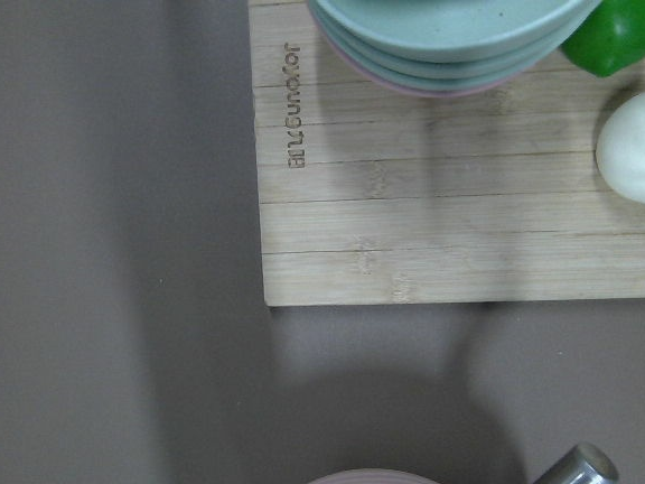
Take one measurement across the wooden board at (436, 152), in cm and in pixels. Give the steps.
Physical size ≈ 19.4 cm
Opposite edges: (256, 152), (592, 152)
Size in the image = 592 - 256 = 336 px
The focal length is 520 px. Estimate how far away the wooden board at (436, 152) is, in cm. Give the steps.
Distance = focal length × physical size / size in the image = 520 × 19.4 / 336 = 30.0 cm
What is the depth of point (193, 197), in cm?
32.9
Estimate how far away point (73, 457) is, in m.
0.36
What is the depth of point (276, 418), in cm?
34.8
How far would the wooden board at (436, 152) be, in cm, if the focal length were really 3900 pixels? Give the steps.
Distance = focal length × physical size / size in the image = 3900 × 19.4 / 336 = 225.2 cm
